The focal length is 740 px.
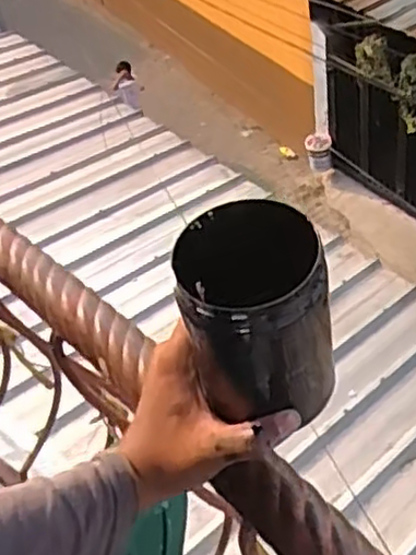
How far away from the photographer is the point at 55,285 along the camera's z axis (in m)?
0.678

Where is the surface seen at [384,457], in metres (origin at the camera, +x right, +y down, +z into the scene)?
(0.647, 0.650, 2.758)

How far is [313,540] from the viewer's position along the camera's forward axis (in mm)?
482

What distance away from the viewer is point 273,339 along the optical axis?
16.43 inches

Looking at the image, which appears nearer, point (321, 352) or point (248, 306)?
point (248, 306)

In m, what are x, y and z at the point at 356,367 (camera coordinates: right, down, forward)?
(0.578, 0.348, 2.899)

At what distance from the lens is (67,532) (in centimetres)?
47.1

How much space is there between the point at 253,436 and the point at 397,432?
8.104 ft

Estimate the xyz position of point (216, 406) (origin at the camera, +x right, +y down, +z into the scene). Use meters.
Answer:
(0.007, 0.080, 0.482)

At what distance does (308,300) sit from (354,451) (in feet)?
8.167

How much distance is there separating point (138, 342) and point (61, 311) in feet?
0.280

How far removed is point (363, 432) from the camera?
279.3 centimetres

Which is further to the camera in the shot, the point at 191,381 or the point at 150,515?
the point at 150,515

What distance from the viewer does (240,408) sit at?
47.5 centimetres

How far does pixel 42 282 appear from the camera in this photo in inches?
27.08

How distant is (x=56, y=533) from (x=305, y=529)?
150 millimetres

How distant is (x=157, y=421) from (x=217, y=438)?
4.7 centimetres

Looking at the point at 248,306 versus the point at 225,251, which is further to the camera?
the point at 225,251

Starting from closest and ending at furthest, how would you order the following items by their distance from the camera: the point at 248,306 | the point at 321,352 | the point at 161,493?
1. the point at 248,306
2. the point at 321,352
3. the point at 161,493

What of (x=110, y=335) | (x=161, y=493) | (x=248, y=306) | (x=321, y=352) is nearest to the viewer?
(x=248, y=306)

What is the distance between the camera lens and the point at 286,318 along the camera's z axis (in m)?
0.408

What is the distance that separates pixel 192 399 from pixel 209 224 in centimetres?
11.5

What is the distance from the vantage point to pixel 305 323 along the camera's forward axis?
0.421 m
